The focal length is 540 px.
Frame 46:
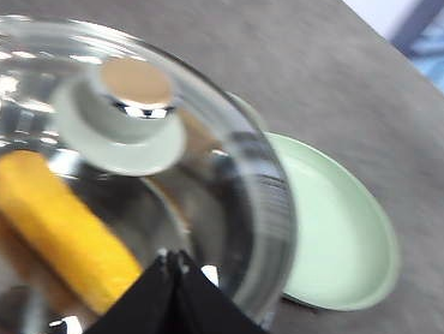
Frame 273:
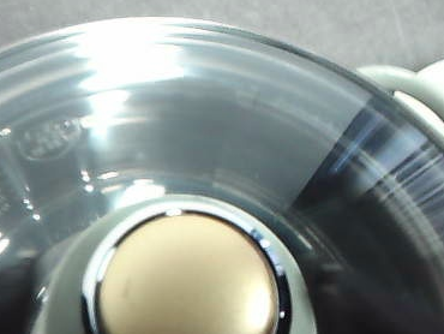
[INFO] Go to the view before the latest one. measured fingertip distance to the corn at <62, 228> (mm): 171
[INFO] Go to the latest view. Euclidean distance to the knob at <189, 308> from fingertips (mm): 53
